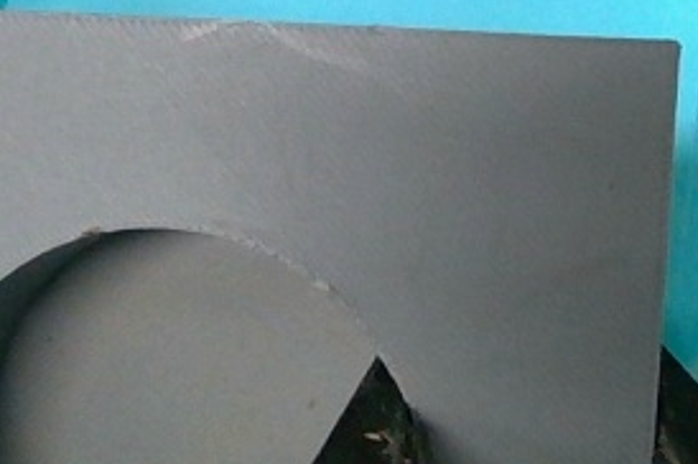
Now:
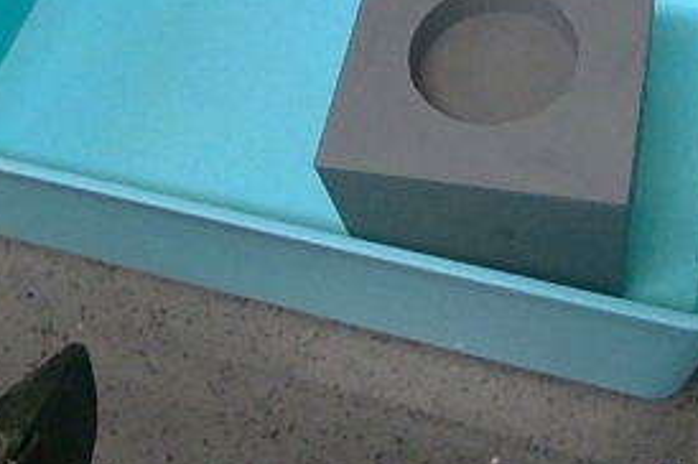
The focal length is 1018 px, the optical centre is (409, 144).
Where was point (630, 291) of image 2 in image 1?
hidden
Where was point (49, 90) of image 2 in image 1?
hidden
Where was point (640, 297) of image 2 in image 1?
hidden
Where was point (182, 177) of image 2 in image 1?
hidden
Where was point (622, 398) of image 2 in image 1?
hidden
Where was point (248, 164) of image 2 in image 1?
hidden
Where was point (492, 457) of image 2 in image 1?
out of view
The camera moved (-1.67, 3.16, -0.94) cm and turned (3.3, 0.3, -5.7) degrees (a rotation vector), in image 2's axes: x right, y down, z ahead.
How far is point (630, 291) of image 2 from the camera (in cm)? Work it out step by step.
Match in image 1: hidden, so can't triangulate
Depth ≈ 34.2 cm
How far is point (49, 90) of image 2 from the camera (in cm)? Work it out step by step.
Match in image 1: hidden, so can't triangulate
Depth ≈ 42.2 cm
